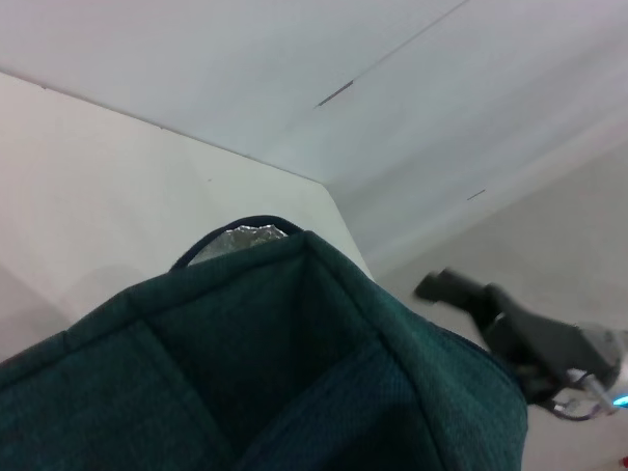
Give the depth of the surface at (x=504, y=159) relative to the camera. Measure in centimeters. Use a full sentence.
The surface at (x=504, y=159) appears at a camera distance of 111.3 cm.
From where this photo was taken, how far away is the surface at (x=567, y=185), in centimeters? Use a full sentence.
The estimated depth of the surface at (x=567, y=185) from the camera is 145.4 cm.
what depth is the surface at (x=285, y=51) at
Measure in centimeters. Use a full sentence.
Looking through the camera, the surface at (x=285, y=51) is about 52.7 cm away.
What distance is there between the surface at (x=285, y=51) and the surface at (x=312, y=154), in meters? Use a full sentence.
A straight line from the surface at (x=285, y=51) to the surface at (x=312, y=154) would be 0.234 m long.
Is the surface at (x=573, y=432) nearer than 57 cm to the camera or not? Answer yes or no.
No.
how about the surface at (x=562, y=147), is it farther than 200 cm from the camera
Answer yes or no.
No.
